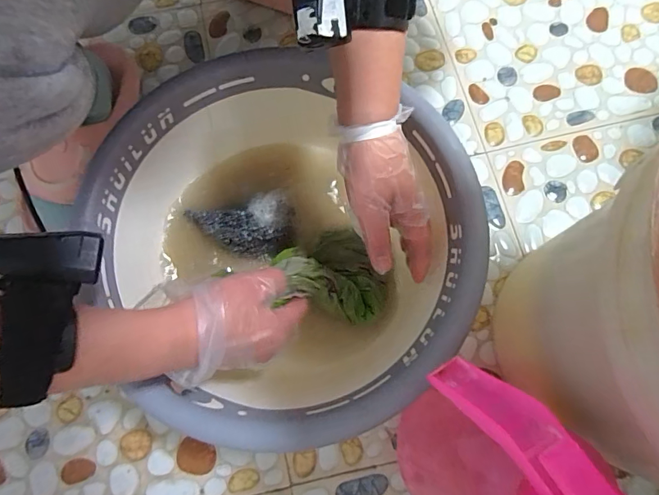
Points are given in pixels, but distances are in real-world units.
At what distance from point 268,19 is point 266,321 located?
0.43 m

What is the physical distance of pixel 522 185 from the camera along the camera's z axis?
49.1 cm

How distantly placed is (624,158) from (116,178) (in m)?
0.55

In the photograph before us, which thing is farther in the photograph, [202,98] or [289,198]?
[289,198]

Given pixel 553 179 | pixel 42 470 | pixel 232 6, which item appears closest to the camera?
pixel 42 470

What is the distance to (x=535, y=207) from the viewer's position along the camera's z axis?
48.4 centimetres

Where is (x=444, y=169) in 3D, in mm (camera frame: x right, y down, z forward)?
(102, -70, 378)

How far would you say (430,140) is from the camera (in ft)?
1.25

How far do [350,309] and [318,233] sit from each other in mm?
91

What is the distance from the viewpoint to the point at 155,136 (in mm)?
400

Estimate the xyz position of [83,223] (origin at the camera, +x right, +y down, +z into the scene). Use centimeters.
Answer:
(-21.5, -2.1, 35.9)

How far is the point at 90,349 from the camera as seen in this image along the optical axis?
239 mm

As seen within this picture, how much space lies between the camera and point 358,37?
27.9 cm

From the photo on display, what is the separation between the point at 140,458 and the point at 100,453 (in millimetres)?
41

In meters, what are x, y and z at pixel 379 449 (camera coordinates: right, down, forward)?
(0.049, 0.201, 0.418)

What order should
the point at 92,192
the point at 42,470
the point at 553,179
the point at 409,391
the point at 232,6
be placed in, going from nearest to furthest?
the point at 409,391, the point at 92,192, the point at 42,470, the point at 553,179, the point at 232,6

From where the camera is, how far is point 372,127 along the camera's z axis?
0.967ft

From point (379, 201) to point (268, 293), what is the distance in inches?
4.29

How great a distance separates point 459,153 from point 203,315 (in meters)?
0.26

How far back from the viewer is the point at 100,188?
14.53 inches

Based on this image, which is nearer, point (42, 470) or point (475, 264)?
point (475, 264)

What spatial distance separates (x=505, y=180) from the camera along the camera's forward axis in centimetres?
49.8
